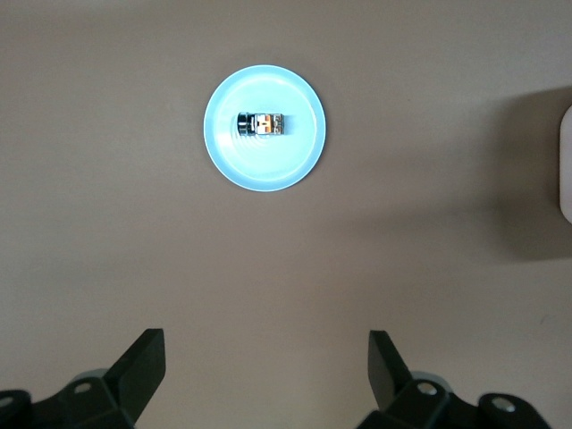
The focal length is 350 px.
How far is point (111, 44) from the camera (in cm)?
53.0
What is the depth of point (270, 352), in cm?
61.6
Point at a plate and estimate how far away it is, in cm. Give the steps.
Position in the image: (264, 168)
Edges: (264, 65), (264, 191)
Apparent size = 191 - 65 = 126 px
Physical size ≈ 18.6 cm
Distance = focal length × physical size / apparent size = 350 × 18.6 / 126 = 51.7 cm
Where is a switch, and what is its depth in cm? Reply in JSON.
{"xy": [261, 124], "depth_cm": 50.5}
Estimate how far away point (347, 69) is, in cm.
51.2
